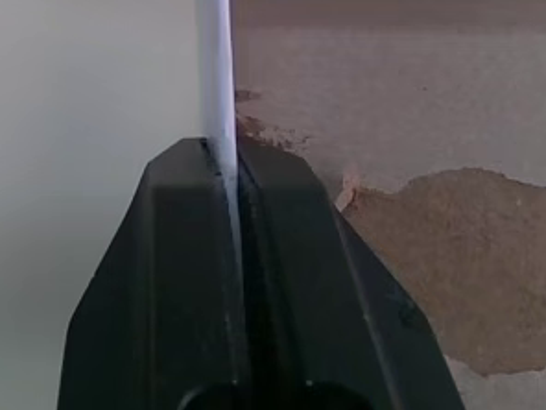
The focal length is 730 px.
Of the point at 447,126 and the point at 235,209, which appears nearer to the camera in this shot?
the point at 235,209

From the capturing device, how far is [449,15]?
12.6cm

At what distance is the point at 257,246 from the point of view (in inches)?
2.80

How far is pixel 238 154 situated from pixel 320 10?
0.042 m

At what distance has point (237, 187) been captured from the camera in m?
0.081

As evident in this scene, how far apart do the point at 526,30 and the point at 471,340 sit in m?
0.057

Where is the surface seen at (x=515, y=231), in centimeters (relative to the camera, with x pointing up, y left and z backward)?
(-0.4, -3.5, -11.6)

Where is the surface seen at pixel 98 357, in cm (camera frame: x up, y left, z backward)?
(-1.3, 1.5, -6.3)

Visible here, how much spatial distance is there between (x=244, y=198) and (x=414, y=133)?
4.6 cm

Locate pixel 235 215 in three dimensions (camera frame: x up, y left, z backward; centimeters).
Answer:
(-0.1, 0.4, -7.9)

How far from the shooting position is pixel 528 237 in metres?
0.116

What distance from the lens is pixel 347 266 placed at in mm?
70

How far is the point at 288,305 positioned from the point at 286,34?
5.9cm

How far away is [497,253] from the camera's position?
0.113 meters

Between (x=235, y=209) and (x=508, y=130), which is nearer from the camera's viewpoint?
(x=235, y=209)

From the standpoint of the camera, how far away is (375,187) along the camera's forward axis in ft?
0.359

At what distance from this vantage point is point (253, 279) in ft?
0.233

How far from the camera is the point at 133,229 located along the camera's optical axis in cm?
7.1

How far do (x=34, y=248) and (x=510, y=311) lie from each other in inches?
2.71
